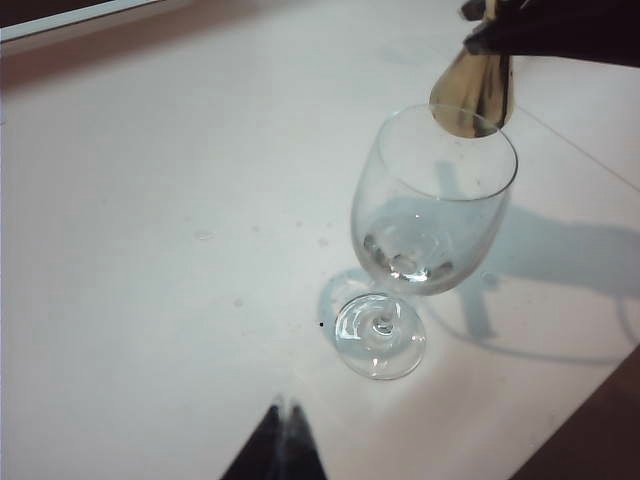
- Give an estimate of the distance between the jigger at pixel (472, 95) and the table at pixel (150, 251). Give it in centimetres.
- 29.3 cm
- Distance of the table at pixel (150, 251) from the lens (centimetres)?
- 40.0 cm
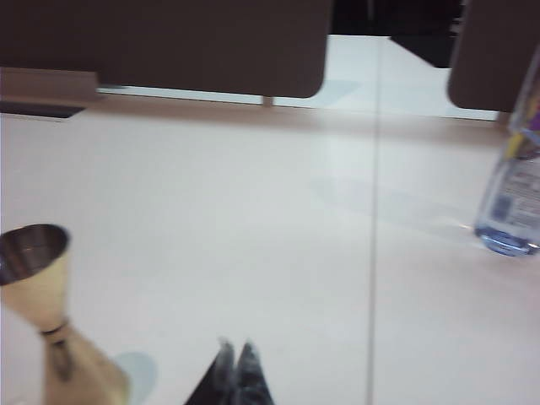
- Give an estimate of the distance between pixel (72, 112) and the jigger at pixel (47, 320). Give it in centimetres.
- 59.3 cm
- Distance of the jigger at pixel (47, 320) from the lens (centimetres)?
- 19.2 cm
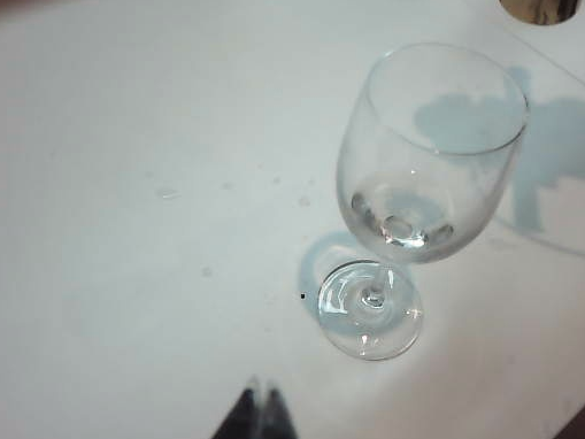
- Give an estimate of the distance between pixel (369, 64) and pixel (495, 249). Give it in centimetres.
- 22.7 cm
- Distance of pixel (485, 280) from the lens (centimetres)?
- 38.4 cm
